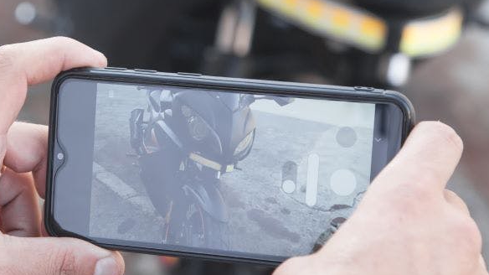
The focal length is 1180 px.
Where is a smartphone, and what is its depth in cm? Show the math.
Pixel: (213, 160)
Opposite edges: (50, 166), (399, 147)
Span in the image = sqrt((399 - 50)^2 + (166 - 147)^2) = 350 px
Actual span: about 15.6 cm
Distance = focal length * actual span / span in the image = 1180 * 15.6 / 350 = 52.6 cm
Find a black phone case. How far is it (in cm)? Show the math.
Pixel: (205, 83)
Opposite edges: (48, 168), (401, 94)
Span in the image = sqrt((401 - 48)^2 + (168 - 94)^2) = 361 px
Actual span: about 15.9 cm
Distance = focal length * actual span / span in the image = 1180 * 15.9 / 361 = 52.0 cm
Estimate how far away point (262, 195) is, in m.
0.523
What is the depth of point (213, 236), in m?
0.524
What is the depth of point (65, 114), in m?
0.532
